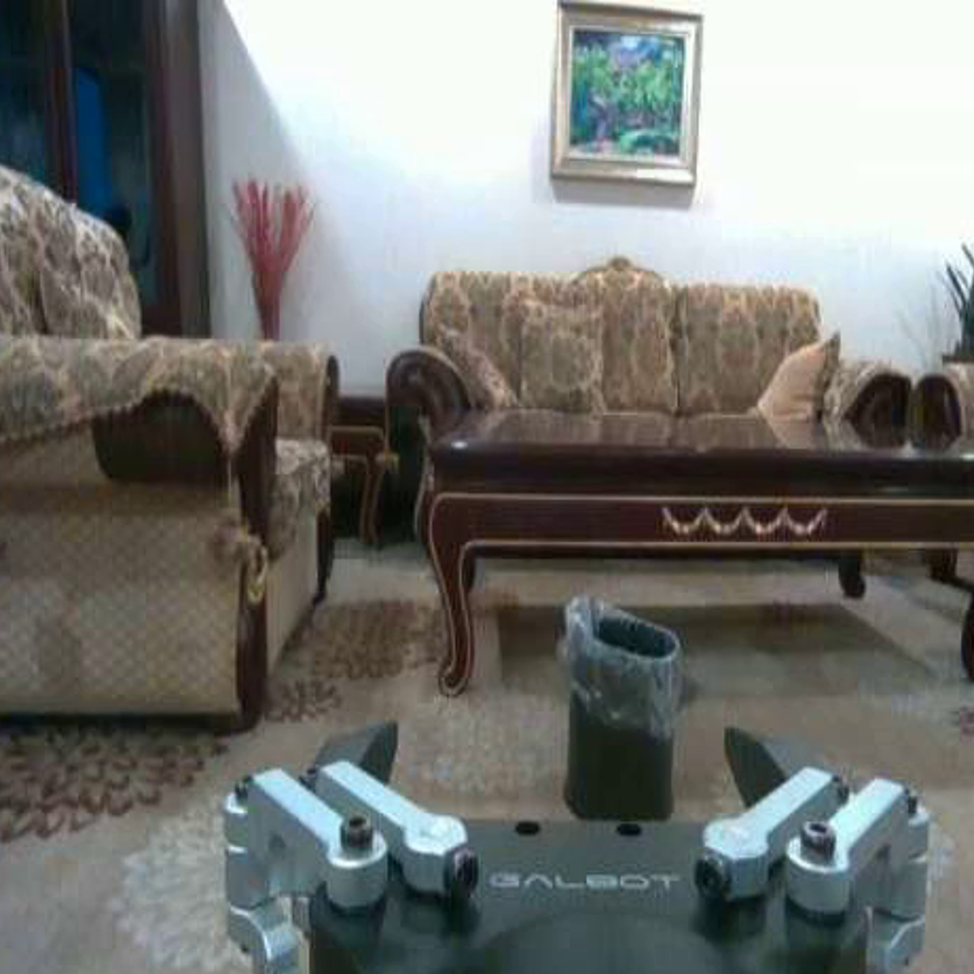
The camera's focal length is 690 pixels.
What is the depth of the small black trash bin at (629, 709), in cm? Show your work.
Physical size ≈ 21.0 cm
Opposite edges: (568, 709), (678, 709)
Size in pixels = 678 - 568 = 110 px
Distance from the camera = focal length × physical size / size in pixels = 690 × 21.0 / 110 = 131.7 cm
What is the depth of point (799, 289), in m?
3.529
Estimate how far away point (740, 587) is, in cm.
266.3
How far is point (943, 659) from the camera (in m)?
2.060
